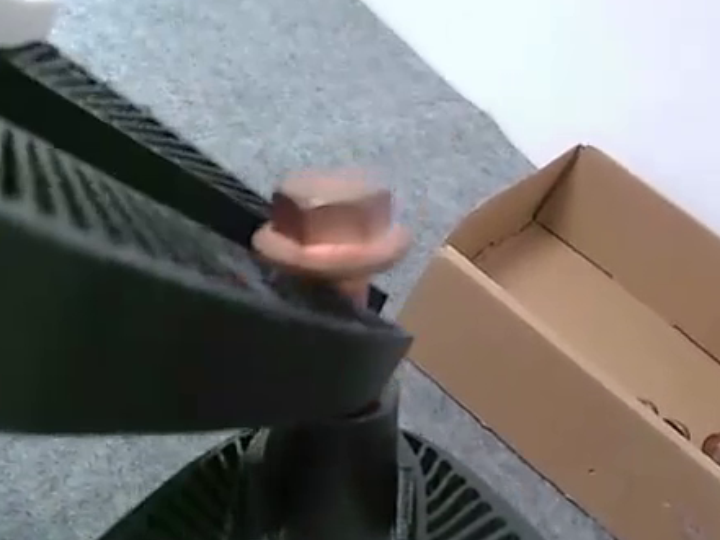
* **the black sleeve located at (325, 504) distance from viewpoint:** 0.118 m.
* **farthest of the spot at (167, 411) and the spot at (676, 397):** The spot at (676, 397).
* **the spot at (715, 522) distance from viewpoint:** 0.301 m.
* **camera-to-spot at (147, 294) distance:** 0.064 m.
* **Euclidean the black sleeve located at (325, 504)–the spot at (676, 397):** 0.367 m.
